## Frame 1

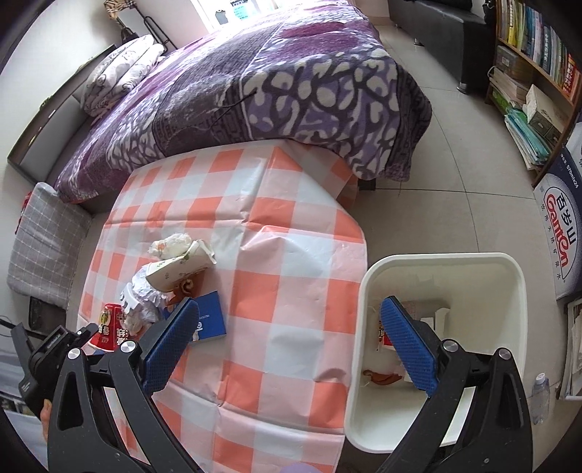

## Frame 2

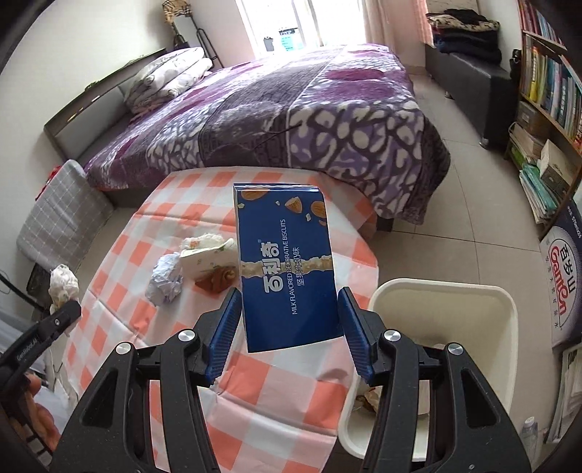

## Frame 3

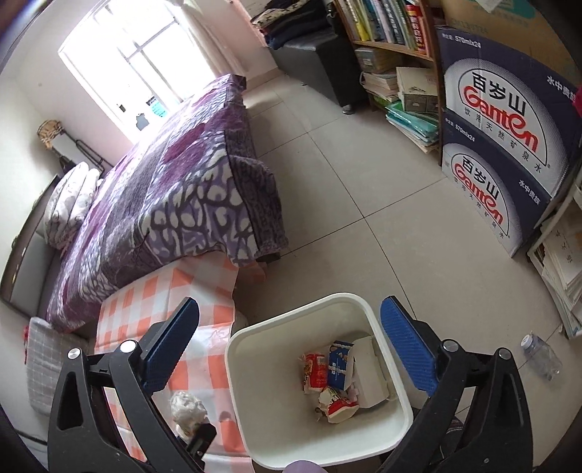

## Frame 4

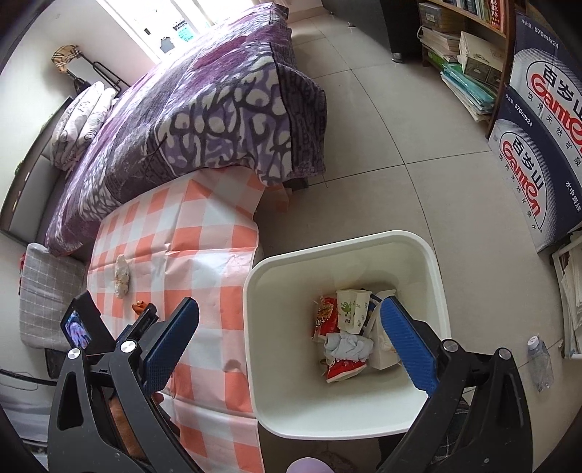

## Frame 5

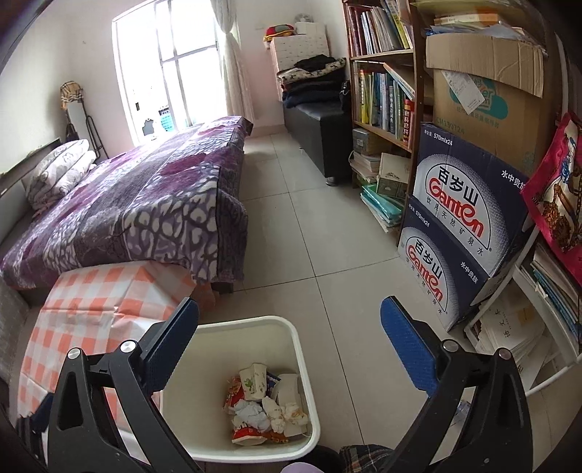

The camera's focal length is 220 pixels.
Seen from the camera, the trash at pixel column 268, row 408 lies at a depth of thirty-six centimetres.
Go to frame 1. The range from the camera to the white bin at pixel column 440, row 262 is twenty-one centimetres.
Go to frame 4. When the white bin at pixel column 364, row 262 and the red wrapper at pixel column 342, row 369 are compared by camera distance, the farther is the red wrapper.
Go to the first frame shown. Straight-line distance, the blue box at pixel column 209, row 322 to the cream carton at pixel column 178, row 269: seven centimetres.
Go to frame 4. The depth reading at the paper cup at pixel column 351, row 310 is thirty-eight centimetres.
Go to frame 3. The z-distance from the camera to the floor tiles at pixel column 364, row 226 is sixty-two centimetres.
